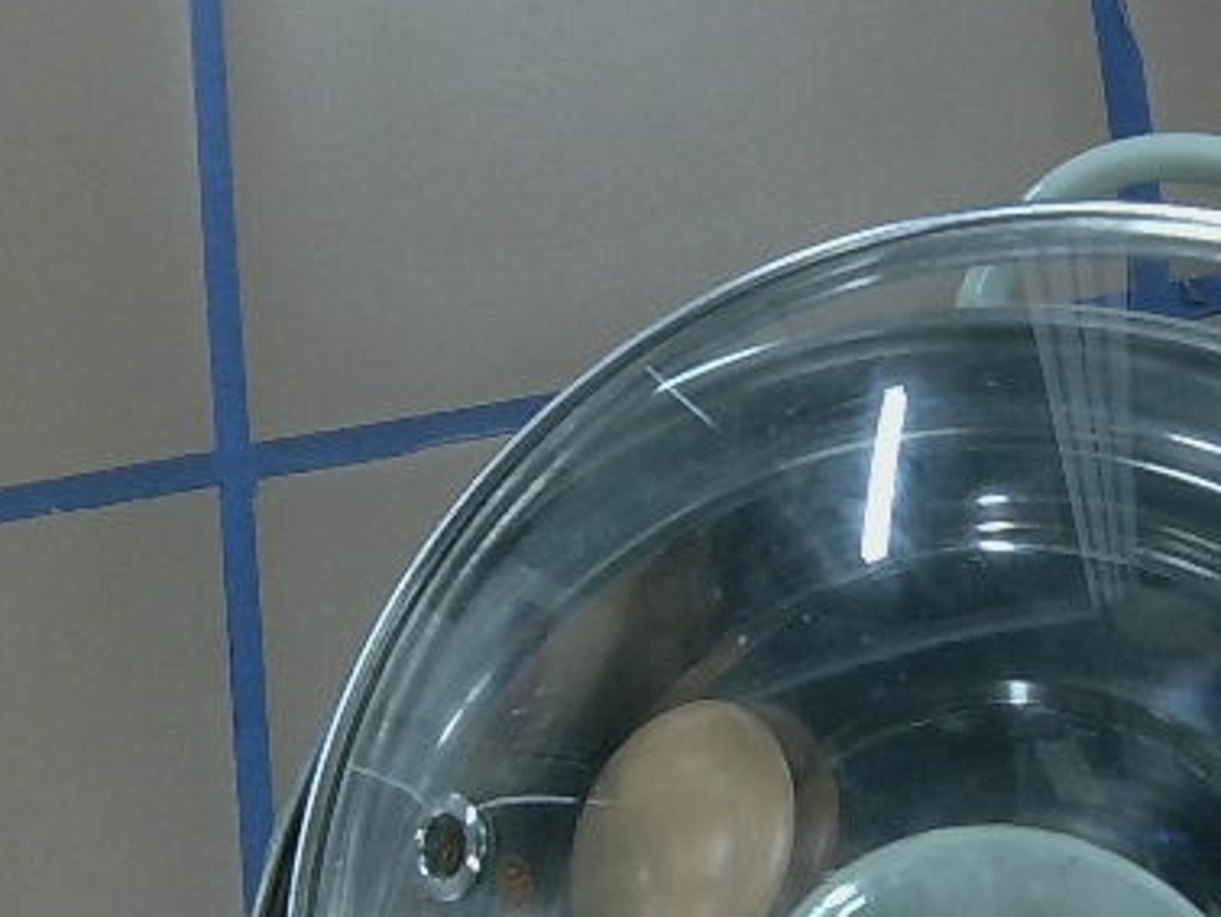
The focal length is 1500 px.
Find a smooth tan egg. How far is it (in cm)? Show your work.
Location: (681, 857)
Edge pixels: (586, 803), (779, 886)
Apparent span = √((779 - 586)² + (886 - 803)²) = 210 px
True span ≈ 4.2 cm
Distance from the camera = focal length × true span / apparent span = 1500 × 4.2 / 210 = 30.0 cm
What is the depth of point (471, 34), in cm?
40.1
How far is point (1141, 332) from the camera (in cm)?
24.3
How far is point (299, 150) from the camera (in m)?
0.41
